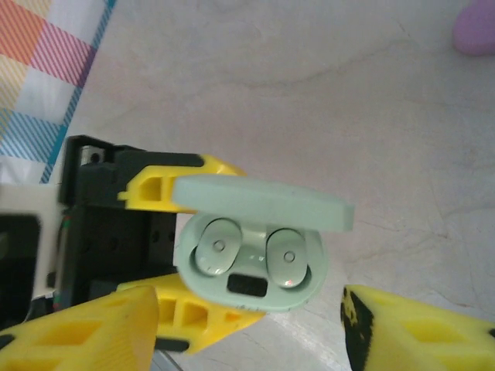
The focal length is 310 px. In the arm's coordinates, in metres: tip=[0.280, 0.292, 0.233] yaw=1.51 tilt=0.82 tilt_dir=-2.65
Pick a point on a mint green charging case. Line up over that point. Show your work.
Mint green charging case: at (252, 270)
Going straight down, the gripper lands at: (280, 291)
Error right in the image ≈ -0.008 m
Error up in the image ≈ 0.007 m
Image right, in the arm's axes = (cos(yaw), sin(yaw)) = (cos(1.51), sin(1.51)) = (0.061, 0.998)
Image up, in the arm's axes = (-sin(yaw), cos(yaw)) = (-0.998, 0.061)
Move = error right · image right + error up · image up = -0.008 · (0.061, 0.998) + 0.007 · (-0.998, 0.061) = (-0.007, -0.008) m
Goal = tip + move = (0.280, 0.292) + (-0.007, -0.008) = (0.273, 0.284) m
Distance to move = √((-0.007)² + (-0.008)²) = 0.011 m
Lined up before moving (within 0.02 m)? 0.011 < 0.02, so yes
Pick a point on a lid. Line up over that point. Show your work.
Lid: at (263, 203)
Going straight down, the gripper lands at: (280, 291)
Error right in the image ≈ 0.012 m, ignoring height (the point only appears left of the landing spot because of the viewpoint)
Error up in the image ≈ 0.027 m
Image right, in the arm's axes = (cos(yaw), sin(yaw)) = (cos(1.51), sin(1.51)) = (0.061, 0.998)
Image up, in the arm's axes = (-sin(yaw), cos(yaw)) = (-0.998, 0.061)
Move = error right · image right + error up · image up = 0.012 · (0.061, 0.998) + 0.027 · (-0.998, 0.061) = (-0.026, 0.014) m
Goal = tip + move = (0.280, 0.292) + (-0.026, 0.014) = (0.254, 0.306) m
Distance to move = √((-0.026)² + 0.014²) = 0.030 m
Lined up before moving (within 0.02 m)? 0.030 ≥ 0.02, so no
